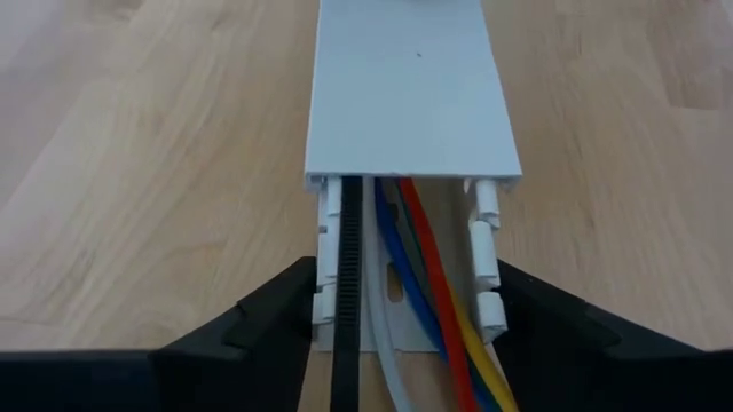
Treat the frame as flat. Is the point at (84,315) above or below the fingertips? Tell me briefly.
In the frame, the point at (84,315) is below the fingertips.
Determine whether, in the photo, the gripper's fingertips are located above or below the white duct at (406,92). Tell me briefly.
In the photo, the gripper's fingertips are below the white duct at (406,92).
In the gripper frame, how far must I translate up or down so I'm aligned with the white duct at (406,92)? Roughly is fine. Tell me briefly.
Approximately 5 centimetres up.
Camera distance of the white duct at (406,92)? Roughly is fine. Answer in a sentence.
It's roughly 10 centimetres from the lens.
